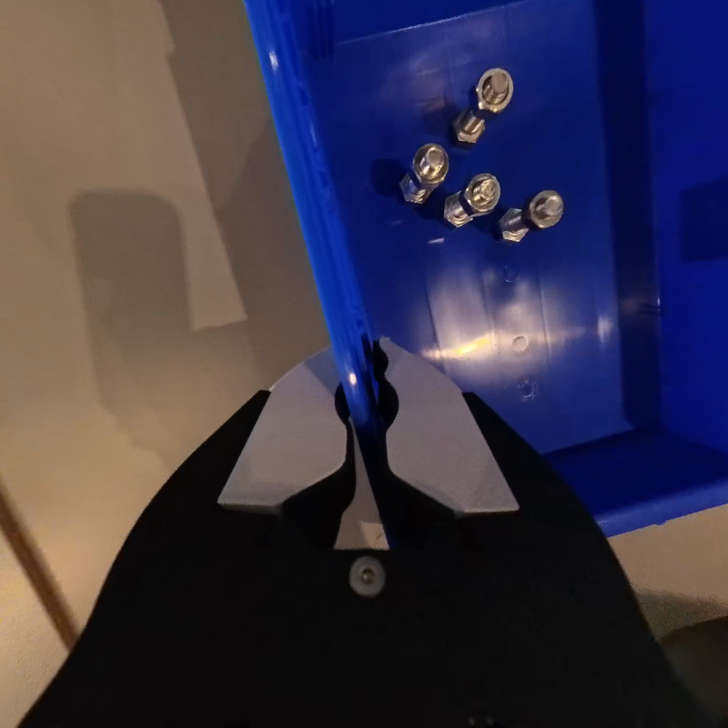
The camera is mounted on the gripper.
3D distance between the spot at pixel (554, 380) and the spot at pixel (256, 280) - 19.5 centimetres.
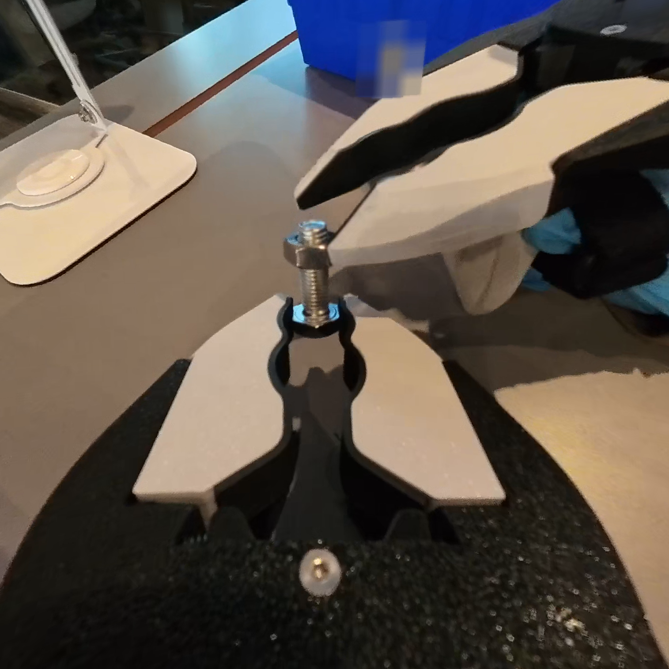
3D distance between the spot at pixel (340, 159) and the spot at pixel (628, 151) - 7.5 centimetres.
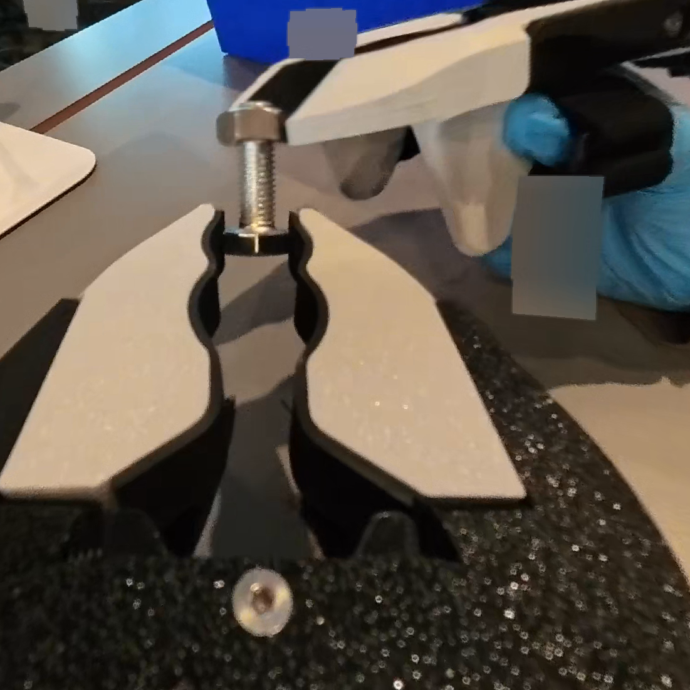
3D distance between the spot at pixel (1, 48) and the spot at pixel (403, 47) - 350.9 centimetres.
